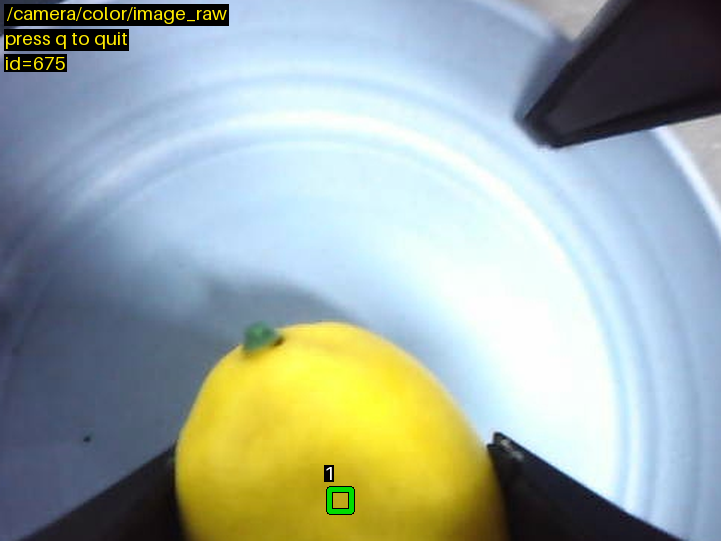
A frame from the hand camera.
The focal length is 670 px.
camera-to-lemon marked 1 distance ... 10.3 centimeters
